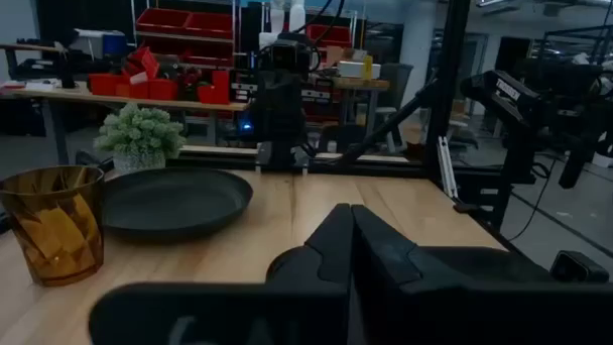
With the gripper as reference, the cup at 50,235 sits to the left.
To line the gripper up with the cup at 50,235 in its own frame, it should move 29 cm left and 12 cm down.
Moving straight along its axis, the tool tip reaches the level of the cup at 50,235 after 19 cm.
